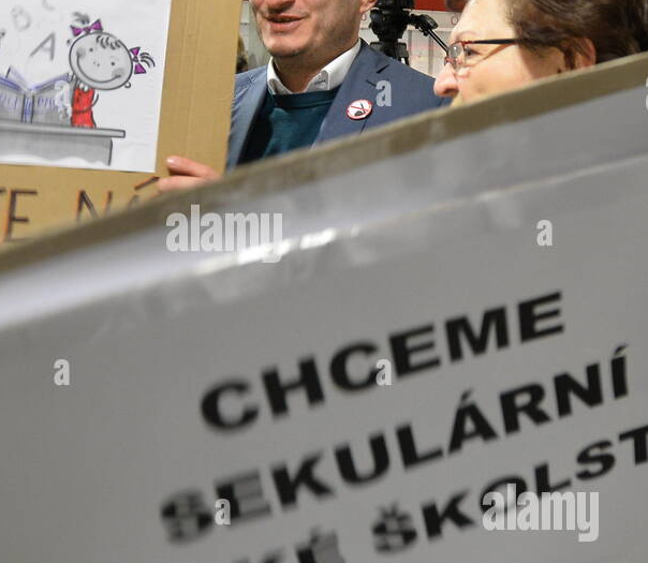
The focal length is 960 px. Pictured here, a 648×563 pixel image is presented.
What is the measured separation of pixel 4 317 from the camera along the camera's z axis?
1.05 feet

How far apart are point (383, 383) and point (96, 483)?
0.13m

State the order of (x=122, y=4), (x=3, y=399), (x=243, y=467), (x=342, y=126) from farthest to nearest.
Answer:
1. (x=342, y=126)
2. (x=122, y=4)
3. (x=243, y=467)
4. (x=3, y=399)

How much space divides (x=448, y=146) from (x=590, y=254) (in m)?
0.09

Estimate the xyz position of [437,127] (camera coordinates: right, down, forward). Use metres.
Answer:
(0.04, -0.06, 0.39)

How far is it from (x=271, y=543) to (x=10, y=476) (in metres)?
0.12

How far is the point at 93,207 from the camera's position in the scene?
0.88 metres

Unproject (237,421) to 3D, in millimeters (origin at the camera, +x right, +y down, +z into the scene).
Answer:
(-35, 56, 381)

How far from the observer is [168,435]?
37 cm

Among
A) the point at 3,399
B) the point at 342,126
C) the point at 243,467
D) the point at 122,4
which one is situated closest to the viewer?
the point at 3,399

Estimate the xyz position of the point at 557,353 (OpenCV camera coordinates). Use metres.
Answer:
(0.11, 0.03, 0.45)

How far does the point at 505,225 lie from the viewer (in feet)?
1.37

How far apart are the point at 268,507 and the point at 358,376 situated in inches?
2.6

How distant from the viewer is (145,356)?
13.8 inches

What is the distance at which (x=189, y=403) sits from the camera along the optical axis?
0.37 m

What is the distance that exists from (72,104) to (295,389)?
55cm

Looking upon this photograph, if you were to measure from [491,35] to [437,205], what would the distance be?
64 cm

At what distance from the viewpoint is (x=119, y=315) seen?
342mm

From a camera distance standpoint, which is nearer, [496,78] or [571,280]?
[571,280]

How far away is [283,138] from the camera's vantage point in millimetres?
1738

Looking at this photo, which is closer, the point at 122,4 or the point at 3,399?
the point at 3,399

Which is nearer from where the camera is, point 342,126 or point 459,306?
point 459,306

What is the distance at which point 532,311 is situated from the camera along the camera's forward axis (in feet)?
1.44
